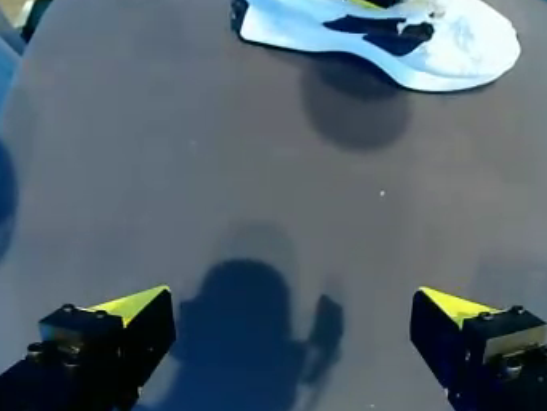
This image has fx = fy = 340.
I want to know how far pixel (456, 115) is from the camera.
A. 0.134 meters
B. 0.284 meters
B
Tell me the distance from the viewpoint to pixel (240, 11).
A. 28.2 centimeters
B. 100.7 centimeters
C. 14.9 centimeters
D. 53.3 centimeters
A
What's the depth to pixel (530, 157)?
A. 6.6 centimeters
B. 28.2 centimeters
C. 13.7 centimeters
B
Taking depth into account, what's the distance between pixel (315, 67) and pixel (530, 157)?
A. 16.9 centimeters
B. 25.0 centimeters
B
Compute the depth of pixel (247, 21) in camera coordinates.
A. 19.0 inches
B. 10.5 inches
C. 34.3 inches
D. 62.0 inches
B
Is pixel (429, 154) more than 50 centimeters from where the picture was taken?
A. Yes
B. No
B
